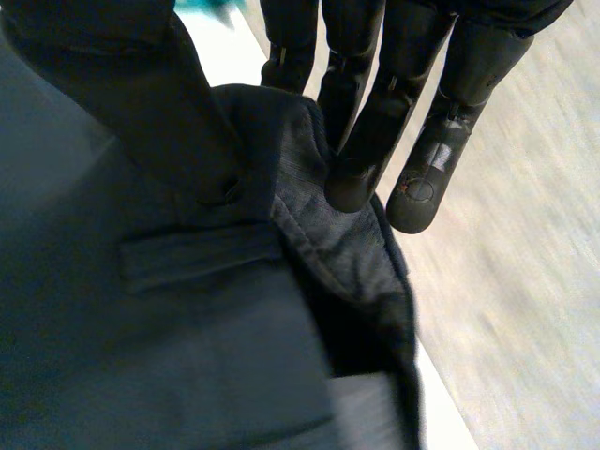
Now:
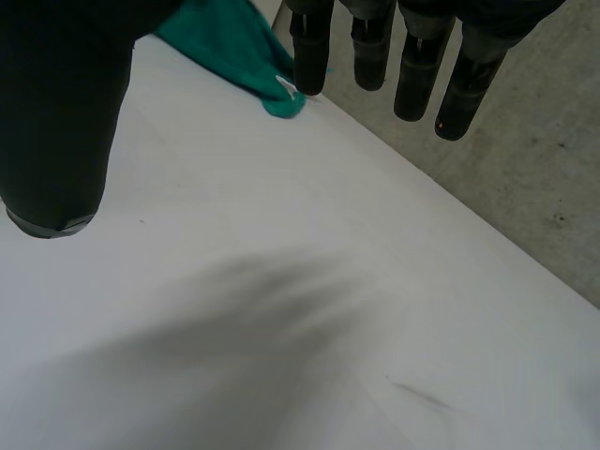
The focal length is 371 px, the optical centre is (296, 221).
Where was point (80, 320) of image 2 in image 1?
out of view
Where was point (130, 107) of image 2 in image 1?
out of view
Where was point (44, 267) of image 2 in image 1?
out of view
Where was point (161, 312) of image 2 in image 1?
out of view
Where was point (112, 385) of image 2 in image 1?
out of view
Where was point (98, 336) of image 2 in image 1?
out of view
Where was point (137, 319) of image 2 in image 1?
out of view
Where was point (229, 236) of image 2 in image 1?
out of view
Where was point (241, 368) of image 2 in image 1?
out of view
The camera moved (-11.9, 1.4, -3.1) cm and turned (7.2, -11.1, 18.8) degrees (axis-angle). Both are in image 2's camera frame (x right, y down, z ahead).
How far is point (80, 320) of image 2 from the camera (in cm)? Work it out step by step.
In image 1: out of view, so can't triangulate
Estimated depth ≈ 17.2 cm
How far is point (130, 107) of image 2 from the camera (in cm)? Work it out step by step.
In image 1: out of view, so can't triangulate
Estimated depth ≈ 35.6 cm
